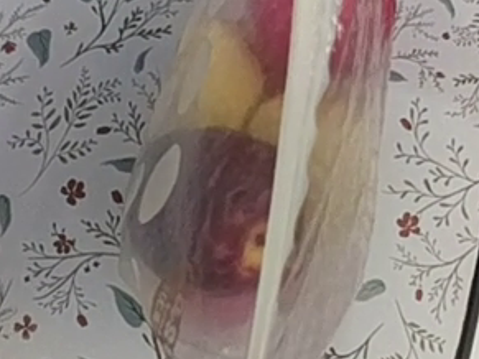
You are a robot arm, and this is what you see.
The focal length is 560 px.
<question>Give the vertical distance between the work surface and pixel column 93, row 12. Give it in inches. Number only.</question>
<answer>0.0</answer>
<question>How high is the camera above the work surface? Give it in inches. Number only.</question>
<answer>13.6</answer>
